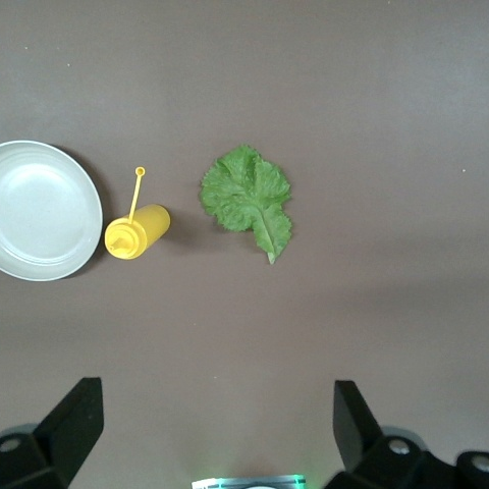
Which of the lettuce leaf or the yellow plastic squeeze bottle seen at 130,233 would come nearer the other if slid leftward in the camera's view? Return JSON.

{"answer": "the lettuce leaf"}

Shifting my gaze from the lettuce leaf to the yellow plastic squeeze bottle seen at 130,233 in this shot, do my eyes move right or left? Return JSON.

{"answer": "left"}

